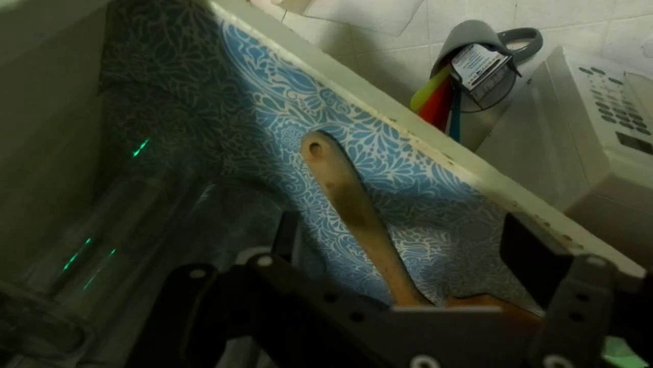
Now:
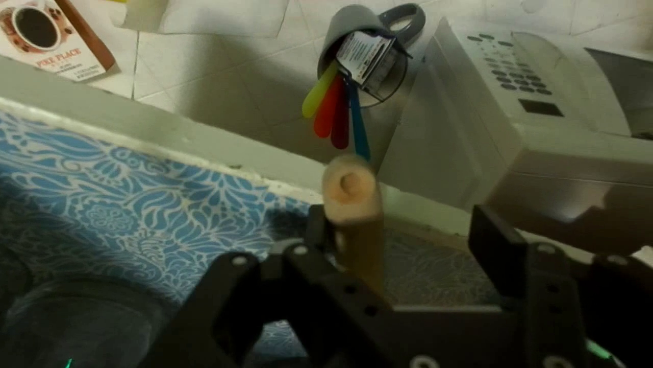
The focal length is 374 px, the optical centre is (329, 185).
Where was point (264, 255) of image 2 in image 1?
[382, 194]
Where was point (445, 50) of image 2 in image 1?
[553, 76]
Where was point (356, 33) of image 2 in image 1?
[475, 45]
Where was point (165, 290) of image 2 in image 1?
[300, 204]
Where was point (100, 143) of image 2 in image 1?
[317, 84]
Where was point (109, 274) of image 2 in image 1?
[270, 181]
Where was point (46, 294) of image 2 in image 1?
[227, 183]
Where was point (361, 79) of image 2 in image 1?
[470, 86]
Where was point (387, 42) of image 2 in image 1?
[503, 58]
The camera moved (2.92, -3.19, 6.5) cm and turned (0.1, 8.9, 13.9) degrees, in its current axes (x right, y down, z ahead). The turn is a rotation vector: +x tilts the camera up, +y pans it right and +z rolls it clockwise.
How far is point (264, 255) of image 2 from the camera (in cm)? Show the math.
In image 1: (382, 194)
Lens distortion: small
Corrected for the turn = (382, 194) rotated by (-0.1, -8.9, -13.9) degrees = (325, 189)
Parallax in y = 189 - 255 = -66 px
Pixels from centre = 189 - 185 = 4 px
Depth = (focal length * move down - pixels from centre * move ahead) / parallax = (374 * (-3.19) - 4 * 6.5) / (-66) = (-1193.06 - 26) / (-66) = -1219.06 / (-66) = 18.5 cm
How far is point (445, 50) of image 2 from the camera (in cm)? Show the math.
In image 1: (553, 76)
Lens distortion: small
Corrected for the turn = (553, 76) rotated by (-0.1, -8.9, -13.9) degrees = (451, 44)
Parallax in x = 451 - 445 = 6 px, too small to triangulate
Estimated depth ≈ 42.9 cm
